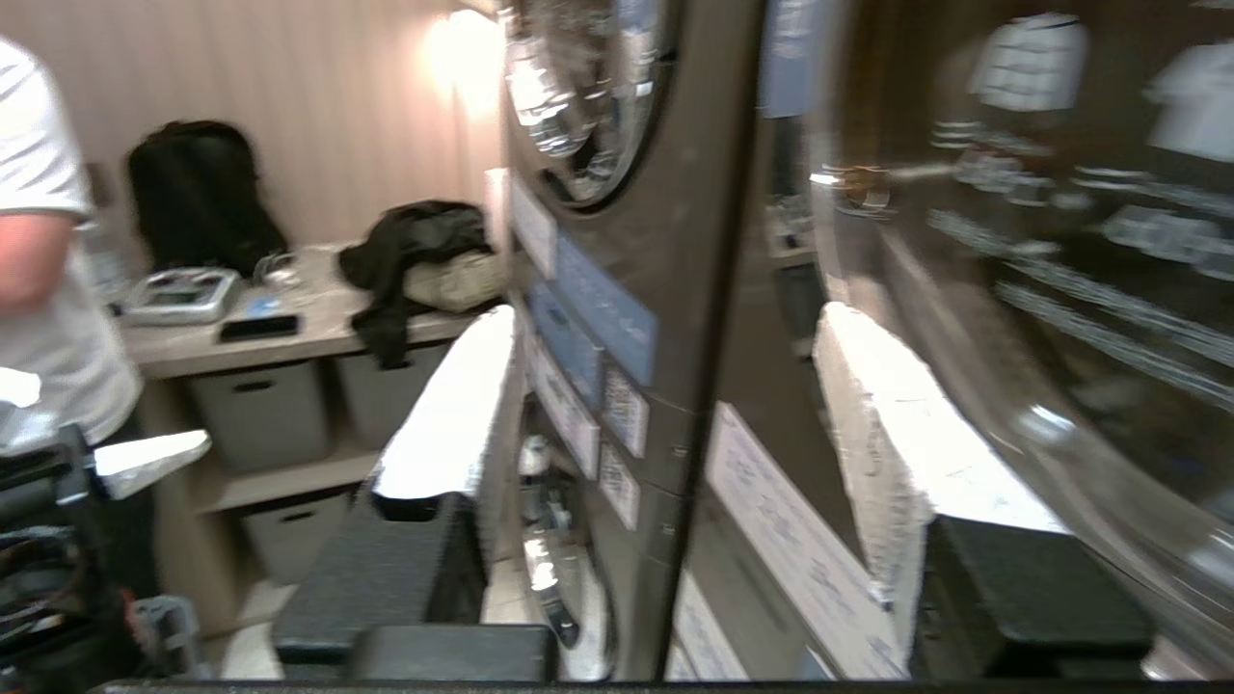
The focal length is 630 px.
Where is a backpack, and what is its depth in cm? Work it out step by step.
Location: (207, 227)
Endpoints: (170, 123), (223, 266)
Size in pixels = sqrt((223 - 170)^2 + (266 - 123)^2) = 153 px
True size ≈ 28.4 cm
Depth = focal length * true size / size in pixels = 630 * 28.4 / 153 = 116.9 cm
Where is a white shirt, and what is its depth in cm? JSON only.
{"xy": [62, 345], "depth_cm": 93.7}
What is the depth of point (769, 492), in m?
0.490
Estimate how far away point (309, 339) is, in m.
1.230
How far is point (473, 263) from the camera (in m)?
1.310
